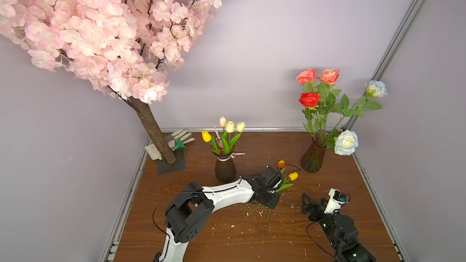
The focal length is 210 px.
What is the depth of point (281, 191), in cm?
96.9
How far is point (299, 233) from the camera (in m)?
0.858
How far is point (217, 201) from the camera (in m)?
0.530
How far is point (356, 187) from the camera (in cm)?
99.5
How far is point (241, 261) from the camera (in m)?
0.798
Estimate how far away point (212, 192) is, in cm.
54.1
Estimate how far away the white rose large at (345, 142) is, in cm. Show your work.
Edges: (345, 129), (345, 155)
Actual size ~ 8.9 cm
Apparent size = 155 - 129 = 26 px
Distance = focal length * actual size / apparent size = 210 * 8.9 / 26 = 71.9 cm
